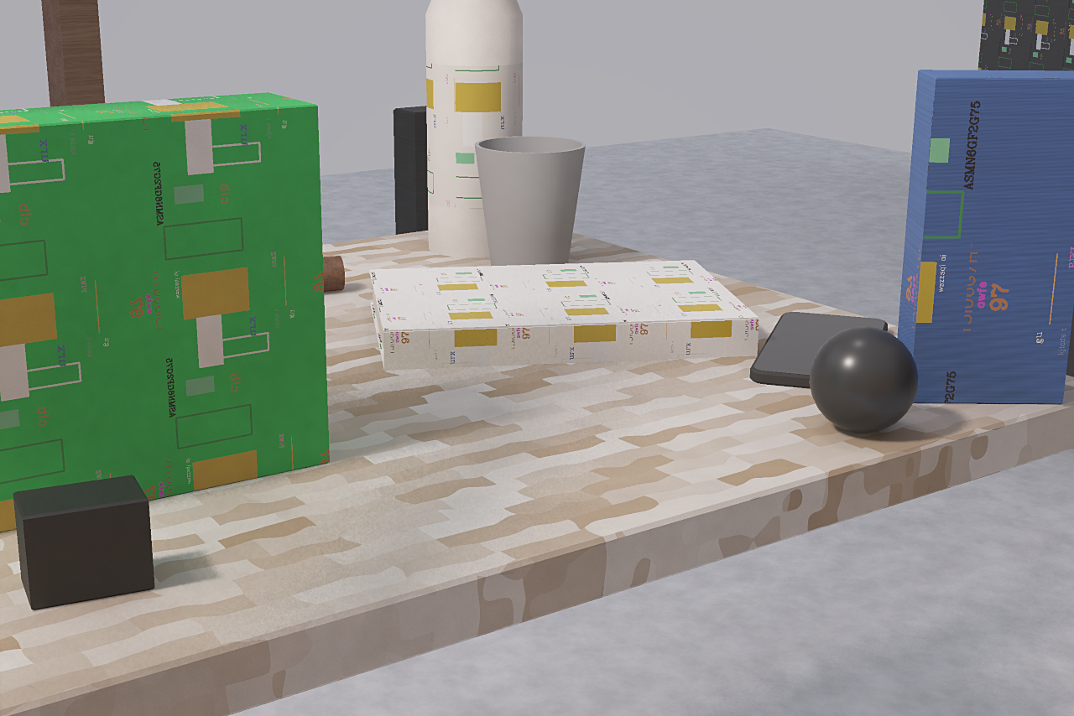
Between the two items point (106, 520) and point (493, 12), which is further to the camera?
point (493, 12)

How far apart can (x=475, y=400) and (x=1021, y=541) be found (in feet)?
6.252

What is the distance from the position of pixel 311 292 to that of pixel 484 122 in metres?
0.472

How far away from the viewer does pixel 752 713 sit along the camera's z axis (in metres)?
2.010

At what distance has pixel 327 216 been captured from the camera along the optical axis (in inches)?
200.87

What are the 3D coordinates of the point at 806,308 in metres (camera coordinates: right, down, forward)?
(0.189, -0.035, 1.073)

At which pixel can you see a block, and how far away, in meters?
(84,541), 0.611 meters

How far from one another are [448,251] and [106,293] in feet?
1.807

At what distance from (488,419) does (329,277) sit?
29.5cm

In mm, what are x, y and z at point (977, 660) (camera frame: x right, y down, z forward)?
(618, 425, 2154)

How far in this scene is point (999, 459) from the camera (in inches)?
33.28

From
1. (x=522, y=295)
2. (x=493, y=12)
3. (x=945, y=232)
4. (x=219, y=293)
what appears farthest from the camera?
(x=493, y=12)

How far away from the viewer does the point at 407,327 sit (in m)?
0.925

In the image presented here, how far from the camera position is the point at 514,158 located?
1.116 metres

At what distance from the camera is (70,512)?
0.606 m

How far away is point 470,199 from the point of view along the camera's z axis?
120.1 cm

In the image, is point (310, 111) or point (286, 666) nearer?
point (286, 666)

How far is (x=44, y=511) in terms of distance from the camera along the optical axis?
60.4 centimetres

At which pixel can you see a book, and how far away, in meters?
[556, 314], 0.955 meters
